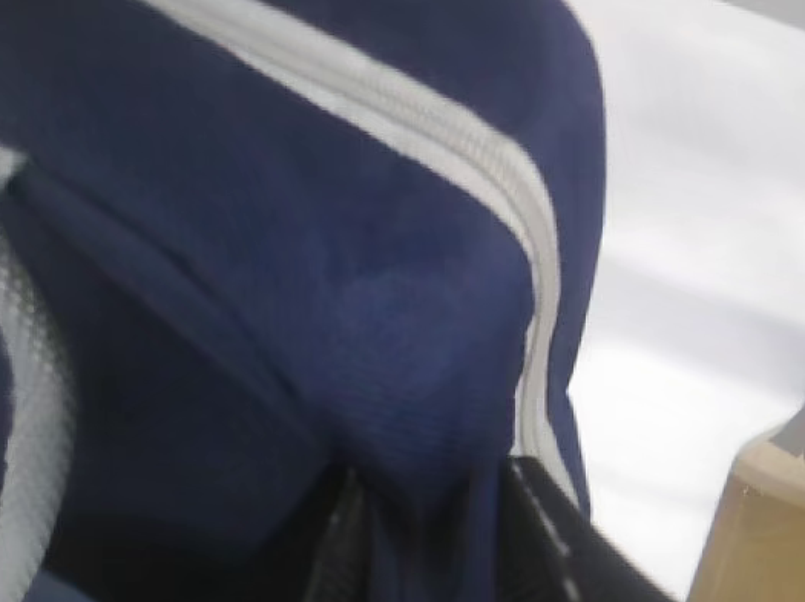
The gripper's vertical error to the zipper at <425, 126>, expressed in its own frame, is 6 centimetres up.
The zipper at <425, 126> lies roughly 6 centimetres from the fingertips.
